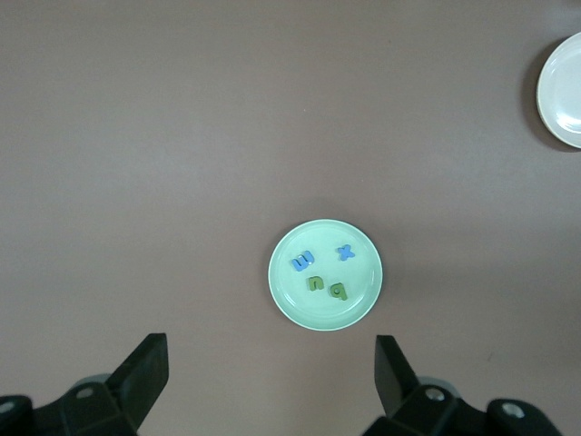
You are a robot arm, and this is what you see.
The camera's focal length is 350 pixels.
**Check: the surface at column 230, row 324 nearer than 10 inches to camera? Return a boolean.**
False

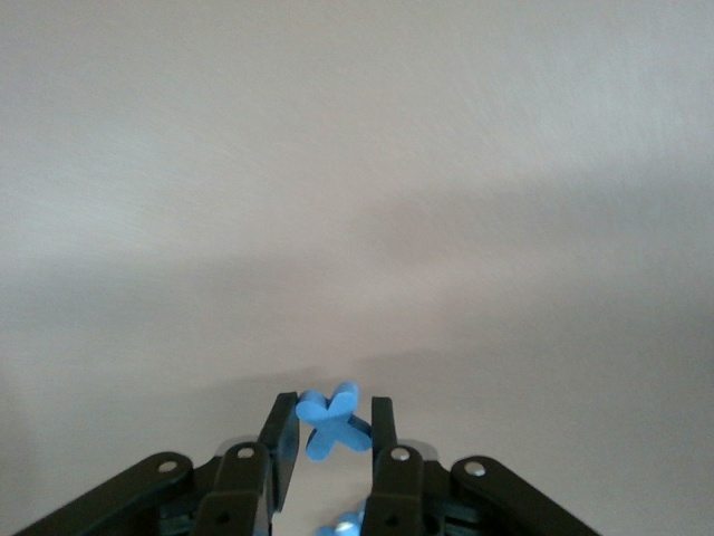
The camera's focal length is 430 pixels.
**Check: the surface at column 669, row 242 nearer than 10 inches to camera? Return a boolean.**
True

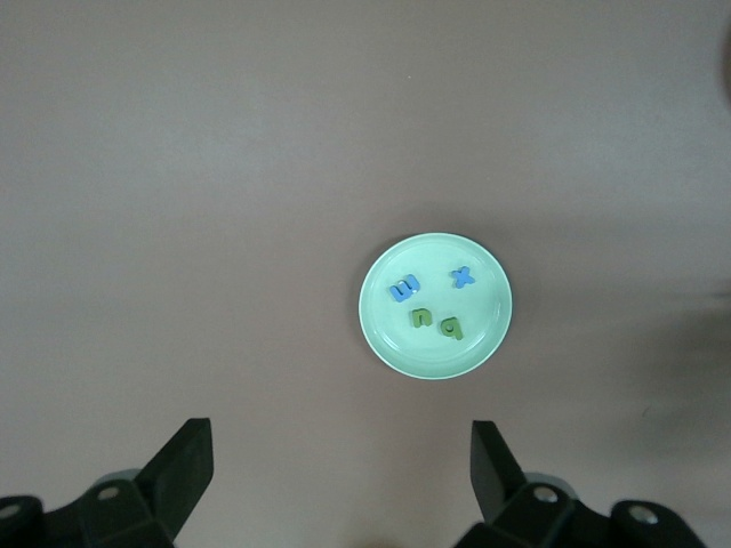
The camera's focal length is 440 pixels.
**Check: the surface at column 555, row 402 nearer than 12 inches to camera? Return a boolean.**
False

